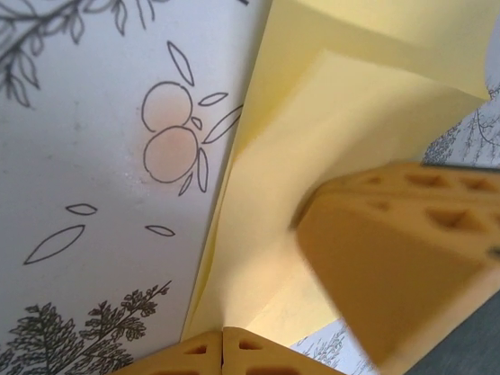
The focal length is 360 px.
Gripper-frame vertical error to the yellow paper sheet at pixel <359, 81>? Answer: up by 2.6in
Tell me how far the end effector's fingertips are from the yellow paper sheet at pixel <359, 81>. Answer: 2.9in
